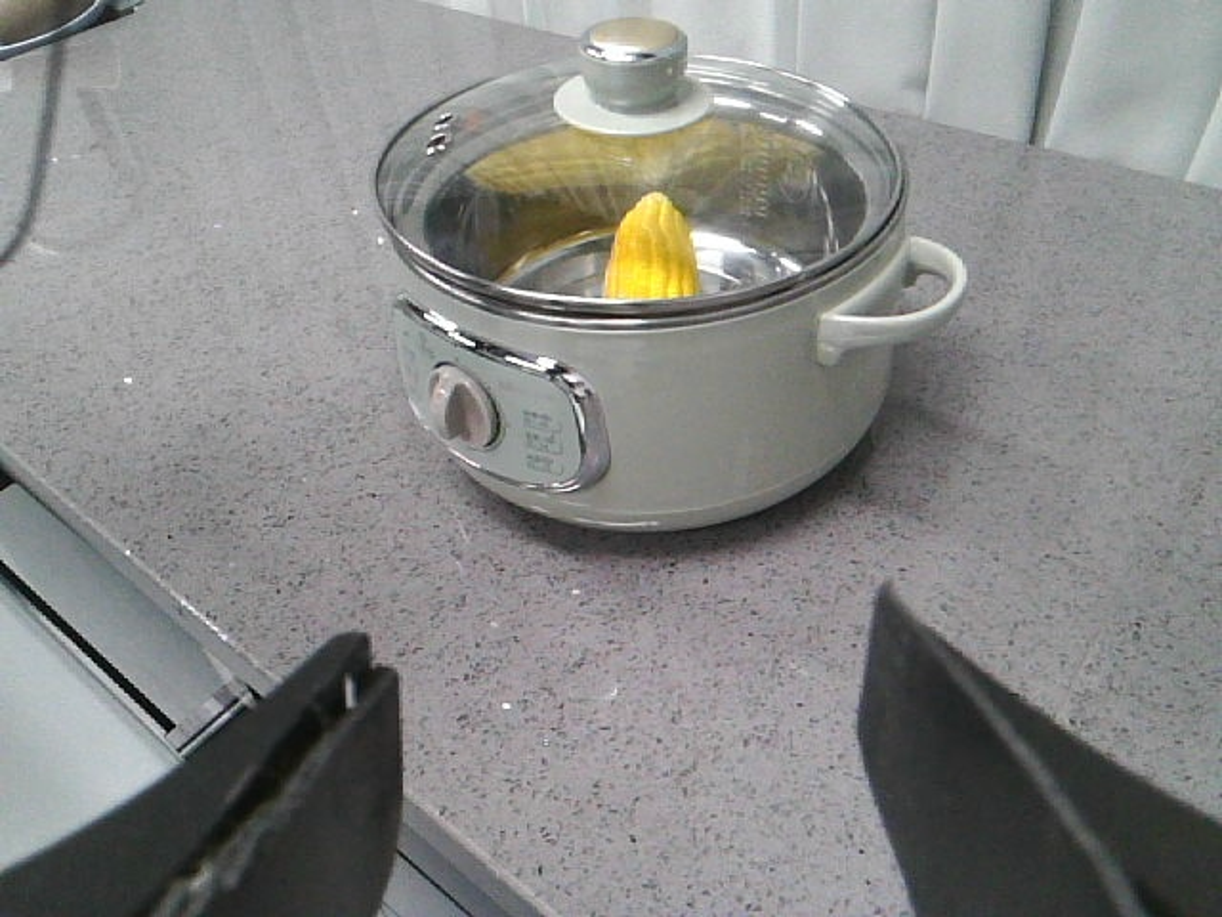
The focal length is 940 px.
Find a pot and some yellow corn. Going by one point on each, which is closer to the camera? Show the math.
Pot: pixel (680, 411), depth: about 37.6 cm
Yellow corn: pixel (652, 266), depth: about 46.1 cm
Comparison: 37.6 < 46.1
Closer to the camera: pot
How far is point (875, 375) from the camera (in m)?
0.424
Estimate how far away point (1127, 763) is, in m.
0.355
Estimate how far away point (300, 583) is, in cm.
44.6
